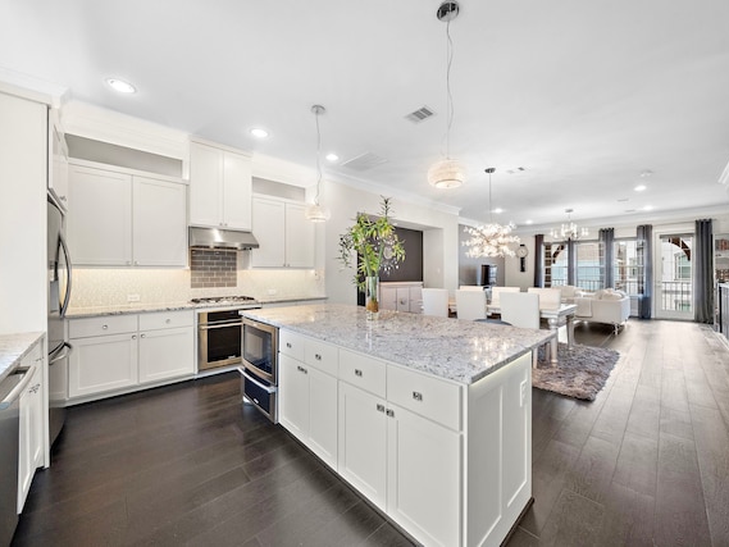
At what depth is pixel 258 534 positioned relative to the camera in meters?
1.51

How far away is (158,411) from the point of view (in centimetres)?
281

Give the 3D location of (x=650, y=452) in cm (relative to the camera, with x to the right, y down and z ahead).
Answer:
(201, 126, 216)

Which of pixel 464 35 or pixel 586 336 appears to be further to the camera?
pixel 586 336

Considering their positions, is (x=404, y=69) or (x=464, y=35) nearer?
(x=464, y=35)

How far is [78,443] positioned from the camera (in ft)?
7.51

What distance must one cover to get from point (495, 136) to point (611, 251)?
25.1ft

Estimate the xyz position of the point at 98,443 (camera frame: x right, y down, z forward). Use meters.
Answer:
(-1.95, 1.25, 2.29)

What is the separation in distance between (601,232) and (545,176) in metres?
5.53

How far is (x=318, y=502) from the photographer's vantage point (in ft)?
5.62

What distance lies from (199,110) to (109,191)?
1.25 metres

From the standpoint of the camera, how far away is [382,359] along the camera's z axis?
1526 mm

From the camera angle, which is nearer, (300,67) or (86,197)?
(300,67)

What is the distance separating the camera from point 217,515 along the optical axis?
1.63 m

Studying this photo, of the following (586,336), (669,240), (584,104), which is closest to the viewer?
(584,104)

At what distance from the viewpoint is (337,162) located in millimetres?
4469

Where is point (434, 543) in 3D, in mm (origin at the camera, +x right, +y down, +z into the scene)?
(301, 1153, 1319)

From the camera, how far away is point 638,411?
2774 mm

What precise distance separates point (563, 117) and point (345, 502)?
3877 millimetres

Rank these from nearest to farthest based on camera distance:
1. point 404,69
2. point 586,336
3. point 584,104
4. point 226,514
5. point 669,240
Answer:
point 226,514 < point 404,69 < point 584,104 < point 586,336 < point 669,240

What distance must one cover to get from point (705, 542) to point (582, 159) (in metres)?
4.31

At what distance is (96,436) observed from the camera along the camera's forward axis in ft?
7.87

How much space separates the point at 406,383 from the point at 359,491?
79 cm
